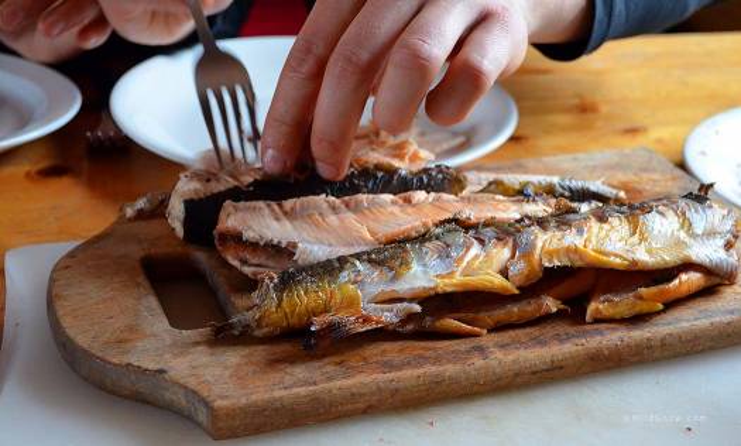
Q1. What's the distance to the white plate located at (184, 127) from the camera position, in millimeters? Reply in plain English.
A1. The camera is separated from the white plate located at (184, 127) by 898 mm.

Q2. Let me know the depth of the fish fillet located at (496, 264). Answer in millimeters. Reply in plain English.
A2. In this image, the depth of the fish fillet located at (496, 264) is roughly 673 mm.

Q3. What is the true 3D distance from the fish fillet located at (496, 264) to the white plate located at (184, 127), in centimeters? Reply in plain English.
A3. Straight-line distance, the fish fillet located at (496, 264) to the white plate located at (184, 127): 29.7 cm.

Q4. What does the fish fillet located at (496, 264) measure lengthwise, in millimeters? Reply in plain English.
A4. Measured along its longest side, the fish fillet located at (496, 264) is about 247 mm.

